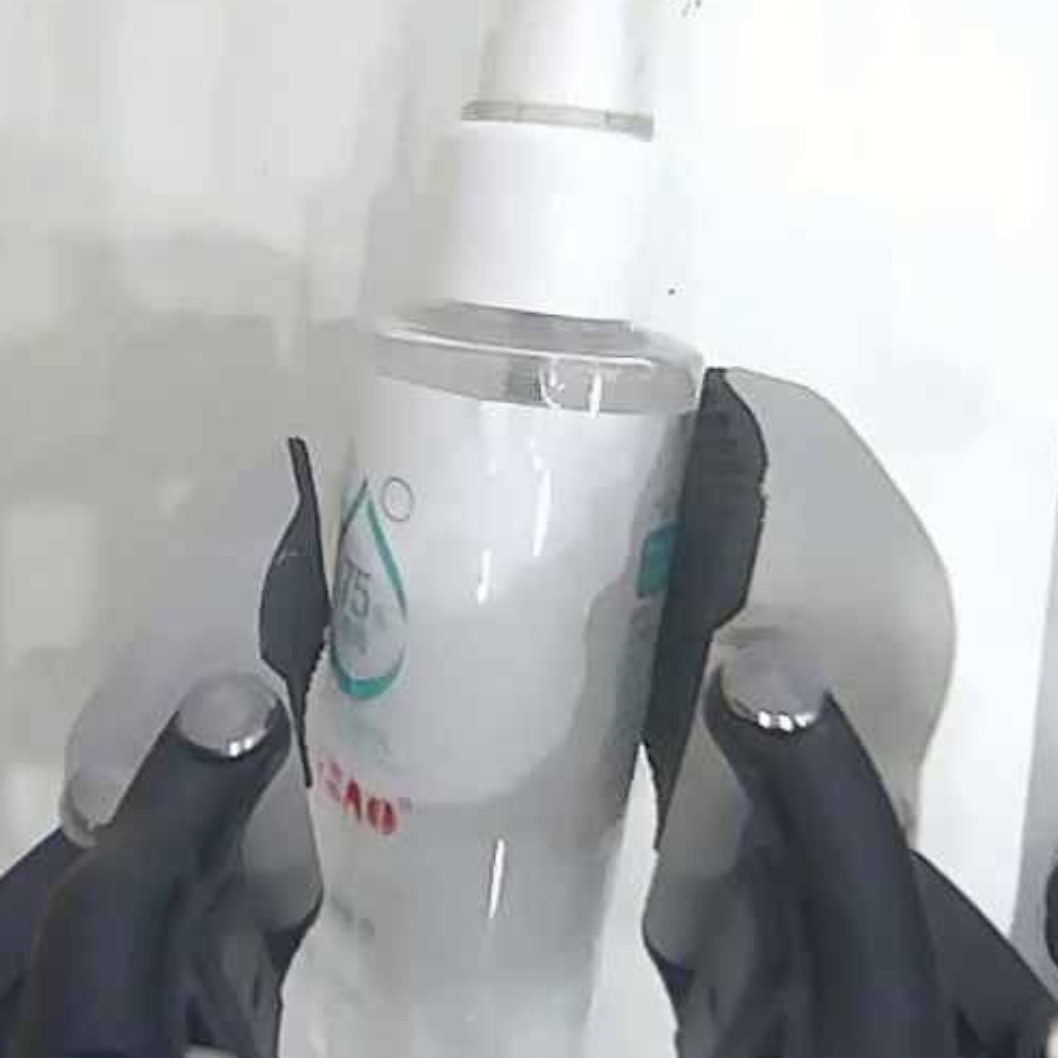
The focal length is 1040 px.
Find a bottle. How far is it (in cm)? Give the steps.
Position in the image: (513, 460)
Opposite edges: (345, 464), (672, 521)
Size in the image = √((672 - 345)² + (521 - 464)²) = 332 px
Physical size ≈ 3.5 cm
Distance from the camera = focal length × physical size / size in the image = 1040 × 3.5 / 332 = 11.0 cm
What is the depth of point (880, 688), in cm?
9.2
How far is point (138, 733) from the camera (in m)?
0.089
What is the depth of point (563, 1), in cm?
10.3
